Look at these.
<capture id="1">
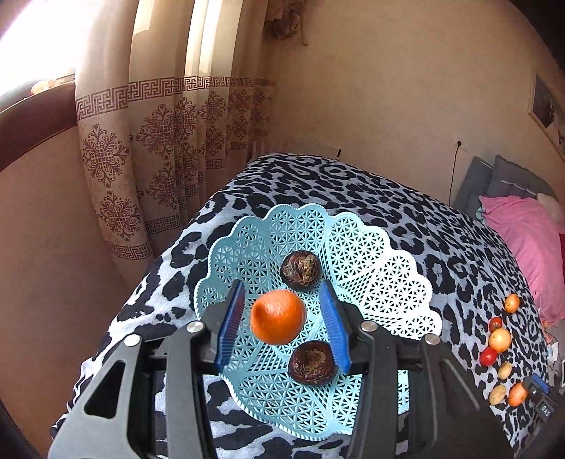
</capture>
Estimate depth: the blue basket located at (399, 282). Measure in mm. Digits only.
206
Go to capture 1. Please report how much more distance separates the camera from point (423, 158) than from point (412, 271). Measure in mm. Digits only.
1130
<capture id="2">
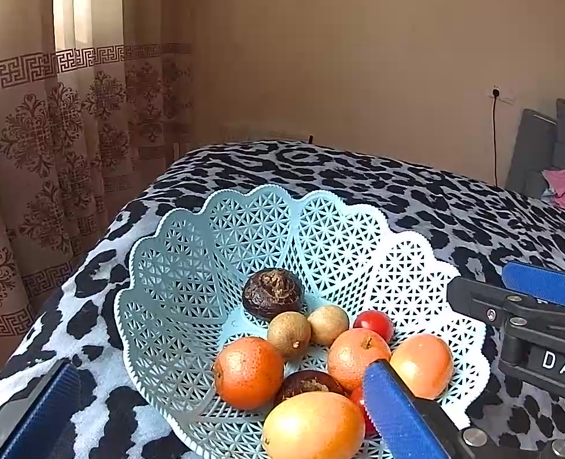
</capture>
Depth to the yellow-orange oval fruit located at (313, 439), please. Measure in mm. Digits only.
123
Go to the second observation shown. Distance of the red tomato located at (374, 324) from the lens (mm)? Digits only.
221
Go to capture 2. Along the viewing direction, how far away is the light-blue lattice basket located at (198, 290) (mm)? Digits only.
228
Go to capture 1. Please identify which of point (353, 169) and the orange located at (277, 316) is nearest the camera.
orange located at (277, 316)
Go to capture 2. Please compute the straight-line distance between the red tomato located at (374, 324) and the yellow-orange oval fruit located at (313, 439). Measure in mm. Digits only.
110
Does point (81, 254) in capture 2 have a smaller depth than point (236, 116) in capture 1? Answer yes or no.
yes
